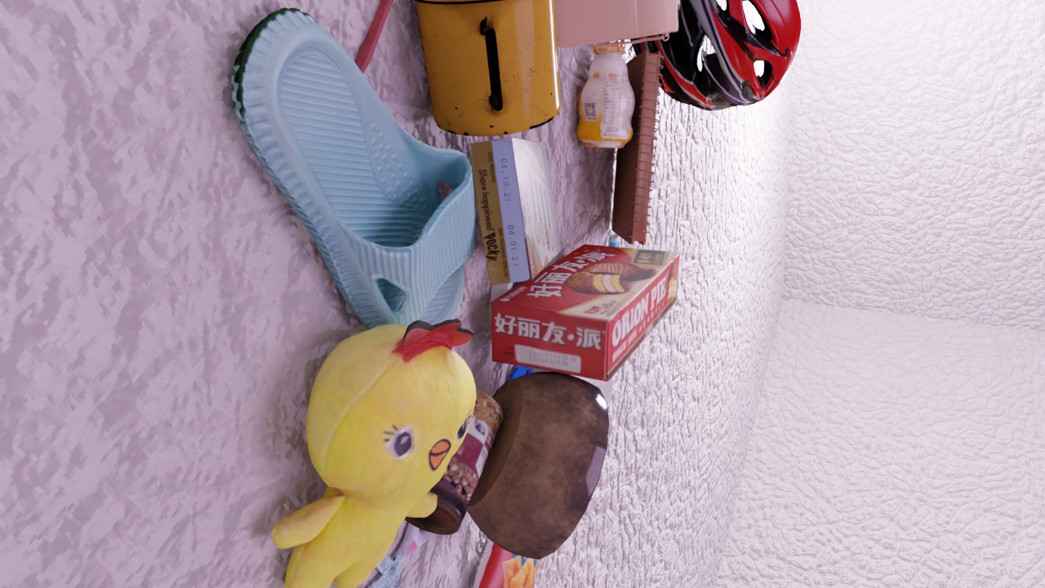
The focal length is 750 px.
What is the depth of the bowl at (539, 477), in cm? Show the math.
Edges: (560, 374), (519, 555)
True size ≈ 16.2 cm
Size in the image = √((560 - 519)² + (555 - 374)²) = 186 px
Depth = focal length × true size / size in the image = 750 × 16.2 / 186 = 65.3 cm
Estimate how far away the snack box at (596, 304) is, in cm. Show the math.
Edges: (491, 301), (675, 301)
True size ≈ 18.0 cm
Size in the image = 675 - 491 = 184 px
Depth = focal length × true size / size in the image = 750 × 18.0 / 184 = 73.4 cm
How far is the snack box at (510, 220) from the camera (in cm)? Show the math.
Edges: (502, 138), (525, 281)
True size ≈ 11.9 cm
Size in the image = √((525 - 502)² + (281 - 138)²) = 145 px
Depth = focal length × true size / size in the image = 750 × 11.9 / 145 = 61.6 cm
